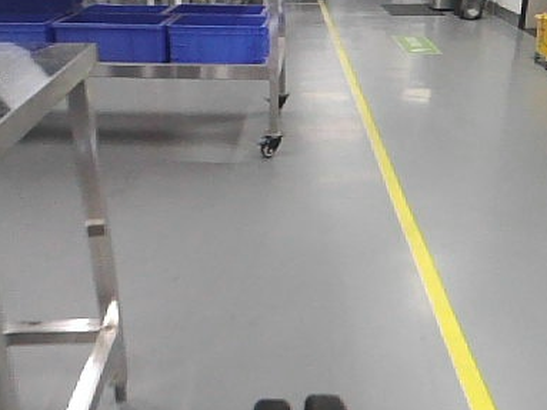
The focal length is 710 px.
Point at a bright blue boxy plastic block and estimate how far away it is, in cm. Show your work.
Pixel: (127, 36)
Edge pixels: (54, 32), (165, 39)
Apparent span = √((165 − 54)² + (39 − 32)²) = 111 px
Physical span ≈ 45.5 cm
Distance = focal length × physical span ÷ apparent span = 710 × 45.5 ÷ 111 = 291.0 cm
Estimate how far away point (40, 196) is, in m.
2.660
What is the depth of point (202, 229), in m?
2.397
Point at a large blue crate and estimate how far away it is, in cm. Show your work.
Pixel: (200, 39)
Edge pixels: (169, 39), (269, 39)
Apparent span = 269 − 169 = 100 px
Physical span ≈ 42.0 cm
Distance = focal length × physical span ÷ apparent span = 710 × 42.0 ÷ 100 = 298.2 cm
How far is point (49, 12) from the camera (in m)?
3.239
